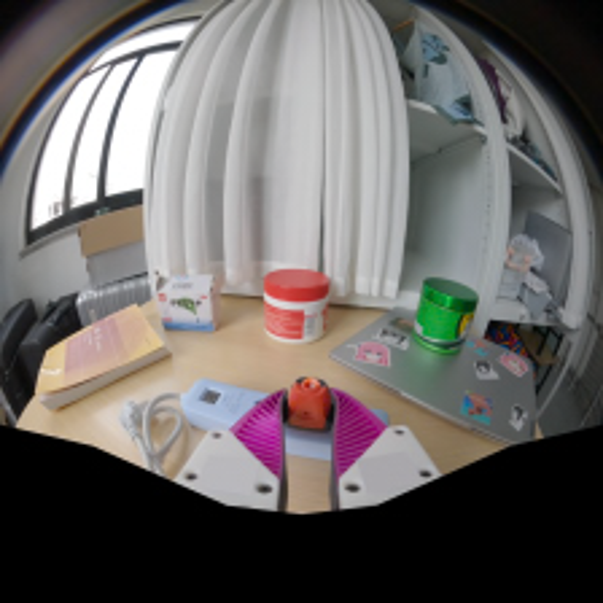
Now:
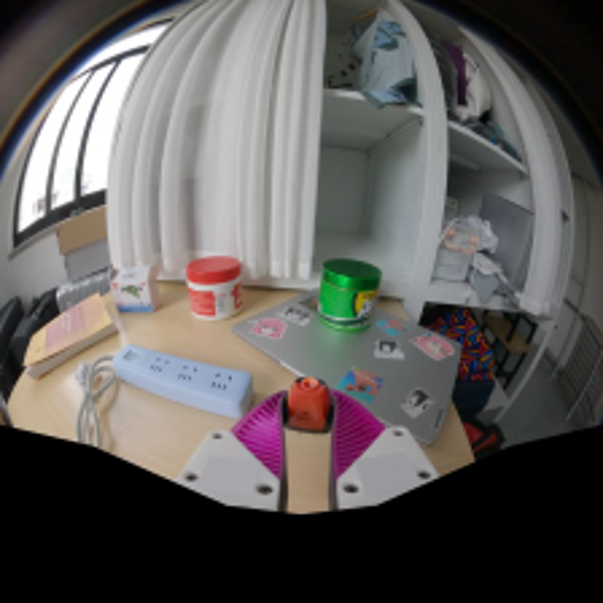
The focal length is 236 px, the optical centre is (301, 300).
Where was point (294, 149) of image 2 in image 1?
[386, 156]
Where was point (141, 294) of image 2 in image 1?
[198, 310]
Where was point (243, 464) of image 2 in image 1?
on the gripper
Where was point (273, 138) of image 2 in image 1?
[360, 142]
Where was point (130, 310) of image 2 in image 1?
[182, 328]
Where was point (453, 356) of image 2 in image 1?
[529, 372]
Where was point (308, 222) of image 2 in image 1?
[398, 236]
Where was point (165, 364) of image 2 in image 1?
hidden
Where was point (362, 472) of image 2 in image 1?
on the gripper
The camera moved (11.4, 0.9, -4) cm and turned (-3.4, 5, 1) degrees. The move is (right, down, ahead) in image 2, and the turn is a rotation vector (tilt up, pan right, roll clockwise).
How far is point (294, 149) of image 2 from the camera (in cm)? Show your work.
Match in image 1: (386, 156)
Lens distortion: too large to triangulate
Depth by eye ≈ 33.8 cm
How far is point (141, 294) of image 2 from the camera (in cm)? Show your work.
Match in image 1: (198, 310)
Lens distortion: too large to triangulate
Depth by eye ≈ 37.0 cm
